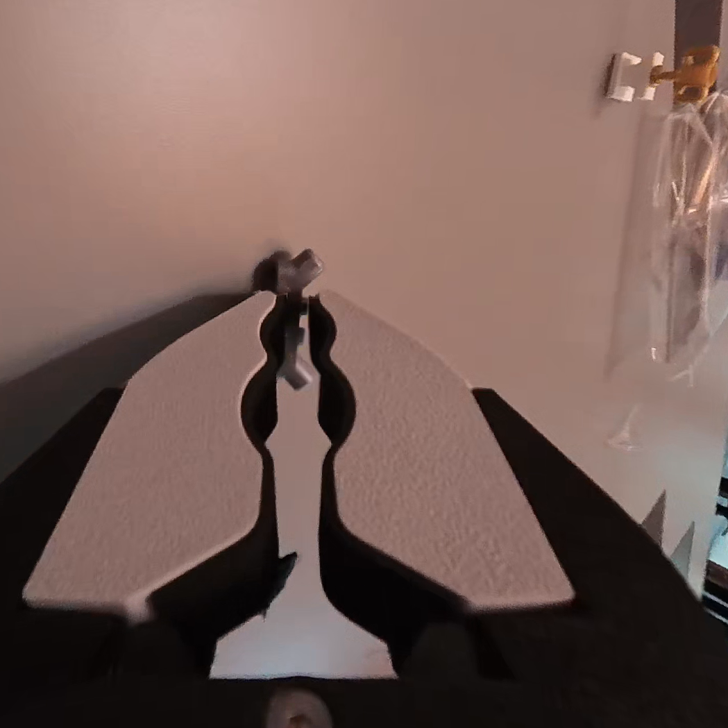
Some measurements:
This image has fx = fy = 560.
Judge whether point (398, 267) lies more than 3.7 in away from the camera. yes
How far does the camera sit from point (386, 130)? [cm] 15 cm
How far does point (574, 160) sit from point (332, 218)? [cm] 13 cm
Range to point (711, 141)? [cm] 29 cm
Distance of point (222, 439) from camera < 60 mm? no
